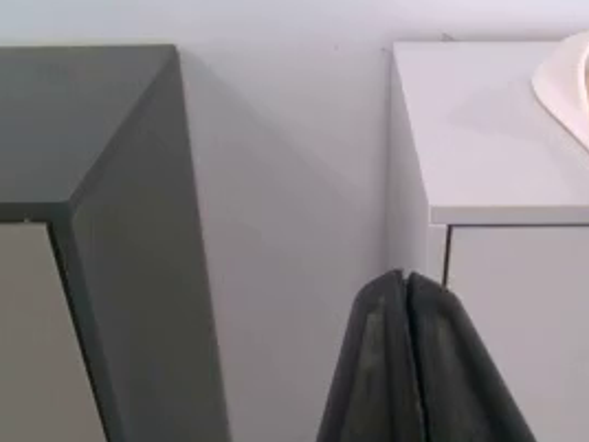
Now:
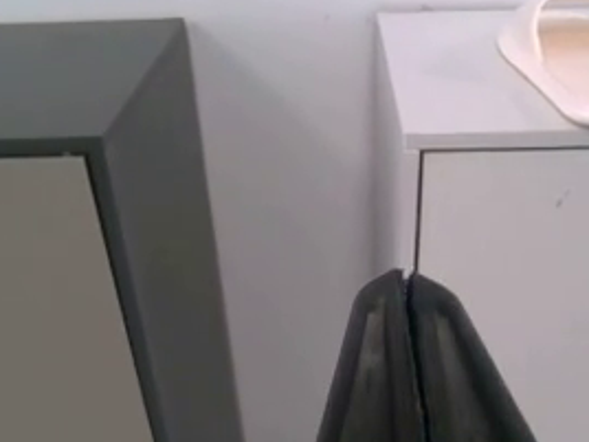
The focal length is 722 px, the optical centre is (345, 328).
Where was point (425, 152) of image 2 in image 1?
[453, 227]
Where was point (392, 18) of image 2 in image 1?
[410, 50]
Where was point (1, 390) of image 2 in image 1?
out of view
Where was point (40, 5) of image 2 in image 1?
[18, 27]
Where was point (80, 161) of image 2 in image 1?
[42, 229]
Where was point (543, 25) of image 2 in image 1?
[588, 69]
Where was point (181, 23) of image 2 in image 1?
[172, 50]
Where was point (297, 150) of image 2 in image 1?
[303, 189]
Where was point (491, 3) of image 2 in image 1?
[523, 32]
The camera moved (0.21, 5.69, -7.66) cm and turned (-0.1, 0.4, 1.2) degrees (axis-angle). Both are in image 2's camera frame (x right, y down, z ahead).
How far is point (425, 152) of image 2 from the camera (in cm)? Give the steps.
Same point in image 1: (453, 227)
Lens distortion: small
Without the rotation = (453, 227) rotated by (0.1, -0.4, -1.2) degrees = (446, 224)
Shift in y = 224 - 152 = 72 px
Pixels from centre = 224 - 328 = -104 px
Depth = (focal length * move down - pixels from centre * move ahead) / shift = (722 * 5.69 - (-104) * (-7.66)) / 72 = (4108.18 - 796.64) / 72 = 3311.54 / 72 = 46.0 cm
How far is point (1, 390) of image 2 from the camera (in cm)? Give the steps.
Same point in image 1: out of view, so can't triangulate
Depth by eye ~ 56.8 cm
